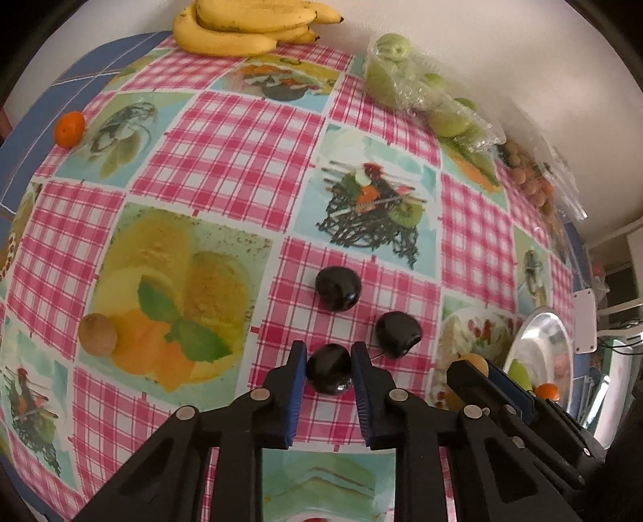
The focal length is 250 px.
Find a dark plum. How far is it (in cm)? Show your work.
Location: (398, 332)
Edges: (380, 347), (412, 317)
Apparent size = √((412 - 380)² + (347 - 317)²) = 44 px
Actual size ≈ 2.6 cm
Depth = focal length · actual size / apparent size = 250 · 2.6 / 44 = 14.8 cm
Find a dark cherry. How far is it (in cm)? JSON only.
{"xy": [329, 363], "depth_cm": 11.6}
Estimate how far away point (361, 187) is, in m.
0.178
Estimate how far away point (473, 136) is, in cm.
20.7
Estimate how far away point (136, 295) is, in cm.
11.7
